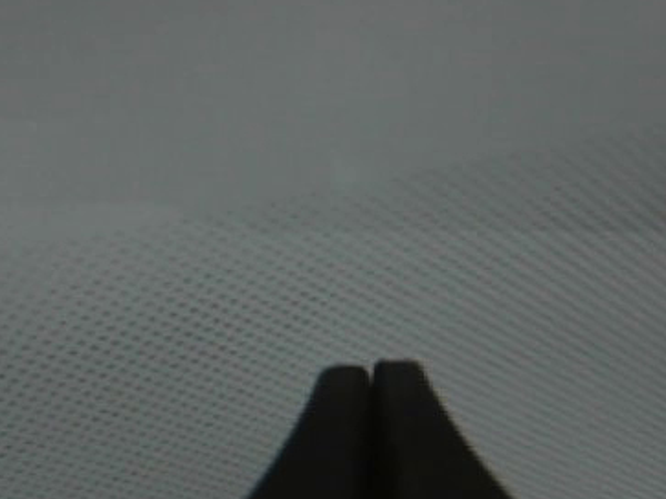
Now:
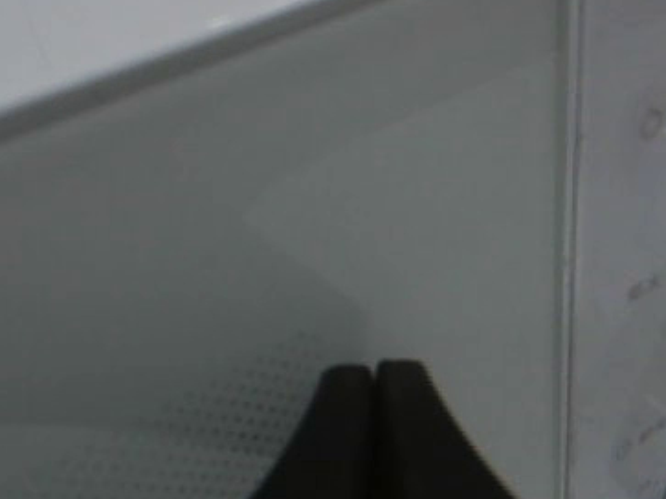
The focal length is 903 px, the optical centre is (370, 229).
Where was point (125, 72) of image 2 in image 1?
out of view
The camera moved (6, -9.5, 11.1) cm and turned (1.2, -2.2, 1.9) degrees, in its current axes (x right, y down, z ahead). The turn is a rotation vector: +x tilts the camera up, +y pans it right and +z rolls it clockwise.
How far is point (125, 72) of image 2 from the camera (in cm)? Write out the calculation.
Same point in image 1: out of view, so can't triangulate
Depth by eye ≈ 8.9 cm
